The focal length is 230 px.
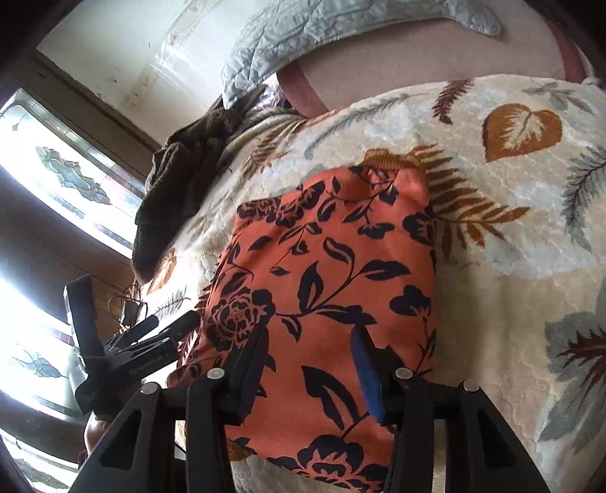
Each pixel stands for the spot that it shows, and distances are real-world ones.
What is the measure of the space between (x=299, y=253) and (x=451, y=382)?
157 mm

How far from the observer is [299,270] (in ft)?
0.60

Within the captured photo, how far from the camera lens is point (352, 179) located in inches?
7.85

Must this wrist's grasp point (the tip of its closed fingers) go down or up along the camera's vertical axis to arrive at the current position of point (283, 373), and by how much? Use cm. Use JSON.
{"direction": "down", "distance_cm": 3.4}

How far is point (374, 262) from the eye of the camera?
158 mm

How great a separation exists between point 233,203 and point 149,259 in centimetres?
32.5

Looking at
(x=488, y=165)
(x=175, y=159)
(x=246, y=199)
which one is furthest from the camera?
(x=175, y=159)

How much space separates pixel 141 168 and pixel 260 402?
125.7cm

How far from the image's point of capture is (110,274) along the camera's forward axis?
0.77 meters

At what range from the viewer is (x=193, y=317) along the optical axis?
8.57 inches

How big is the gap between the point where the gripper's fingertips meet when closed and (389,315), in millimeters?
50

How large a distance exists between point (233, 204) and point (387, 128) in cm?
29.9

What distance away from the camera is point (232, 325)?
19.9cm

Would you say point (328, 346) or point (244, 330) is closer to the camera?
point (328, 346)

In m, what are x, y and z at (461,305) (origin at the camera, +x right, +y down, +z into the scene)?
(0.116, 0.029, 0.145)

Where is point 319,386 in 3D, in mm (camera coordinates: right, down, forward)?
(7, 73, 129)

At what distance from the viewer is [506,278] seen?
12.9cm

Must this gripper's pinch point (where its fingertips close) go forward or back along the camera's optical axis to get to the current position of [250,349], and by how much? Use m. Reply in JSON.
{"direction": "back", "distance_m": 0.038}

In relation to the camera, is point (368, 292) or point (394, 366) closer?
point (394, 366)

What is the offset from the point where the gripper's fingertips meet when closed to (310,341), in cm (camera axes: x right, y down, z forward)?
(0.1, 1.2, 1.9)

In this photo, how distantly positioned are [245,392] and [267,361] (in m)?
0.09

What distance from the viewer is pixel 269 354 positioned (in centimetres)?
15.8

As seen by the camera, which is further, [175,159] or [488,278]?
[175,159]

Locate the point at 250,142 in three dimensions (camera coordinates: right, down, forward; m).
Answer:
(-0.147, -0.320, 0.521)

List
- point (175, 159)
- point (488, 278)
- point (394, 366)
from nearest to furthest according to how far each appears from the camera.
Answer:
point (394, 366) → point (488, 278) → point (175, 159)

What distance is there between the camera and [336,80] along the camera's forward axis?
0.38 m

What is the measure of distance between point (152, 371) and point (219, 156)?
0.57m
